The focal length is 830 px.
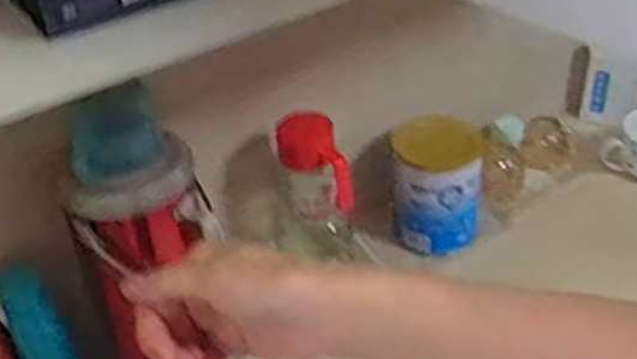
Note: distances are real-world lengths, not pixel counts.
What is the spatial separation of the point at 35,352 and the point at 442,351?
0.659 metres

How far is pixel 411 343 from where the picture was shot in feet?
1.493

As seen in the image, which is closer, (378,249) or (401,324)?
(401,324)

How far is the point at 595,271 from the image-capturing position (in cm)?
130.4

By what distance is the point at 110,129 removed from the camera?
2.775ft

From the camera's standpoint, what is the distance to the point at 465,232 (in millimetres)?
1177

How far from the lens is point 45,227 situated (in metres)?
0.910

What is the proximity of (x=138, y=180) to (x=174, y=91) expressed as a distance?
20.7 centimetres

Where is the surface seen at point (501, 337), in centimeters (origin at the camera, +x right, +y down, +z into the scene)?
(10.1, 8.7, 45.6)

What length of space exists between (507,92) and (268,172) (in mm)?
596

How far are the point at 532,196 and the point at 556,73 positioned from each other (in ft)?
0.789

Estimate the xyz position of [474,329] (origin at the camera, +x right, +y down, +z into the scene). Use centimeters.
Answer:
(8.6, 8.2, 45.4)

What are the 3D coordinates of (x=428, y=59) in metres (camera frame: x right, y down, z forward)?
(0.203, -0.221, 1.533)

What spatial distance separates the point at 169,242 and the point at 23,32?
1.160ft

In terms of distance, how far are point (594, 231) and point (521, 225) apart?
114 mm

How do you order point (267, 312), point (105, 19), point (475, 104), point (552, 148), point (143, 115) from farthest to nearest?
point (475, 104) > point (552, 148) > point (143, 115) > point (105, 19) > point (267, 312)

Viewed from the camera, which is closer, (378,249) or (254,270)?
(254,270)

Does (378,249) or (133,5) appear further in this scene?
(378,249)

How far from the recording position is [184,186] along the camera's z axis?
911 mm

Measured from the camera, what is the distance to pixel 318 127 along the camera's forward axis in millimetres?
1015

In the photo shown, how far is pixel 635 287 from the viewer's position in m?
1.305

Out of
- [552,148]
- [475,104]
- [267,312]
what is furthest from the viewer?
[475,104]

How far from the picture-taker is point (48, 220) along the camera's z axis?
904 millimetres
